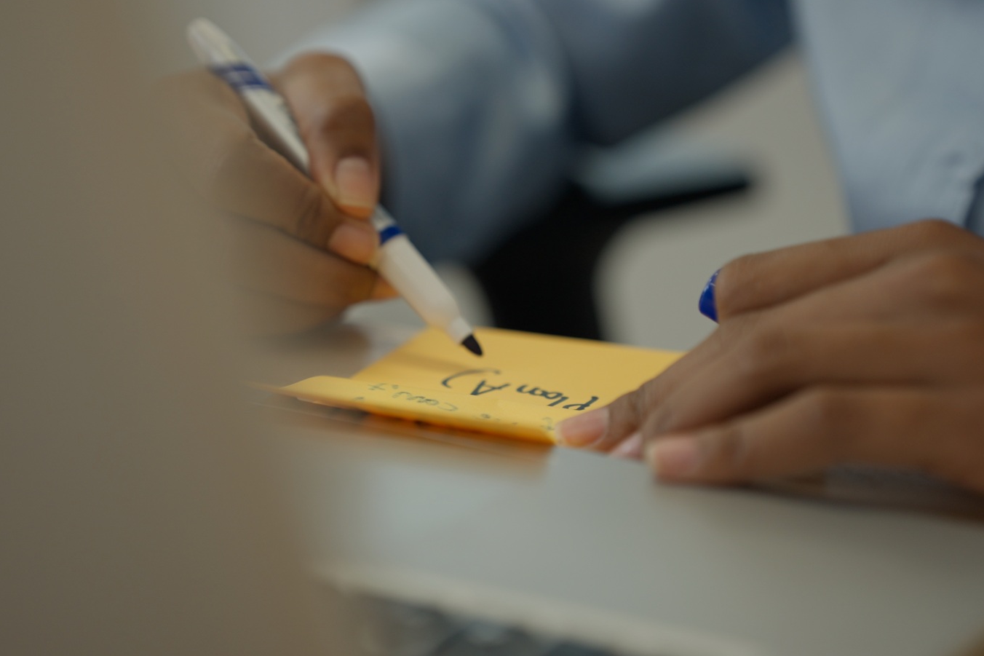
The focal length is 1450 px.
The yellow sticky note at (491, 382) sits 0.347 m from the camera.
